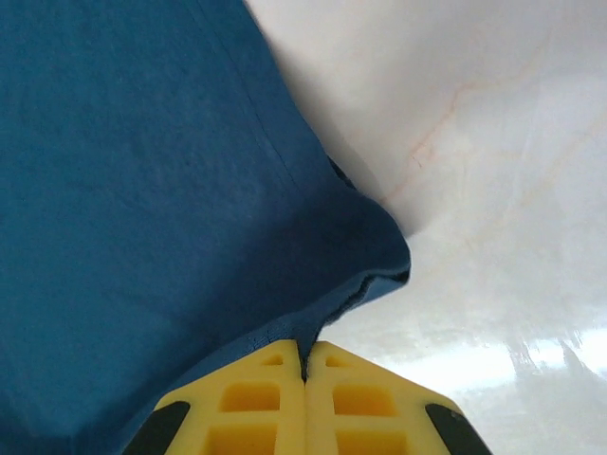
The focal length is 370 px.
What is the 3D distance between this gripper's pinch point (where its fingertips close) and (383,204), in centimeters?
8.9

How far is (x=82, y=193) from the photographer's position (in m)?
0.24

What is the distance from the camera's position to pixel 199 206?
20.7 centimetres

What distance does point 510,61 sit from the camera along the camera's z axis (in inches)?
5.17

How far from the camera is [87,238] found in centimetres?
25.3

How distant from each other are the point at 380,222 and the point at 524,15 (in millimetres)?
90

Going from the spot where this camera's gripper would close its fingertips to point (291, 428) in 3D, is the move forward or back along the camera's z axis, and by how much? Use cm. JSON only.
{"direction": "back", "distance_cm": 3.8}

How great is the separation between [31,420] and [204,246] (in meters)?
0.29

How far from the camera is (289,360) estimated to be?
0.261 feet

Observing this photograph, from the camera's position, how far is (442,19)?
13.7cm

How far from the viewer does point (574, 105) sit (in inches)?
4.98

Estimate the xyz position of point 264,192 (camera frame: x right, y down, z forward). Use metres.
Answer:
(-0.019, -0.017, 0.187)

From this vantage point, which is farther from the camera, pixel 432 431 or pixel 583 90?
pixel 583 90

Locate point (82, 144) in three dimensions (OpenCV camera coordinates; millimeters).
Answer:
(-139, -53, 234)

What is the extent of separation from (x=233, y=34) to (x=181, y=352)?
189 mm

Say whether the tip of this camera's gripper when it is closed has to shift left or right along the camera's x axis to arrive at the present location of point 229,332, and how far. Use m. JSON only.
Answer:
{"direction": "left", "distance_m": 0.044}

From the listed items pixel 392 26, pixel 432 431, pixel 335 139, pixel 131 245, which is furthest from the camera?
pixel 131 245

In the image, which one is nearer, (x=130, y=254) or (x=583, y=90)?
(x=583, y=90)

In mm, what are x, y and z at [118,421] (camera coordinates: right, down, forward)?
(-144, 153, 290)

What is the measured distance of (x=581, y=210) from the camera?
0.13 m

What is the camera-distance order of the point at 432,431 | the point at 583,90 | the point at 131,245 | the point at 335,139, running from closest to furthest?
the point at 432,431 → the point at 583,90 → the point at 335,139 → the point at 131,245

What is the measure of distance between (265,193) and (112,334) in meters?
0.17

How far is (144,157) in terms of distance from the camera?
216 millimetres

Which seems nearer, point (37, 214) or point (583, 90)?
point (583, 90)

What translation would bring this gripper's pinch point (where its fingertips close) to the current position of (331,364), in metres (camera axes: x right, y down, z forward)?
(0.005, -0.004, -0.014)

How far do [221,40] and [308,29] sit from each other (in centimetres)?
4.6

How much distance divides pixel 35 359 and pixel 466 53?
1.262 ft
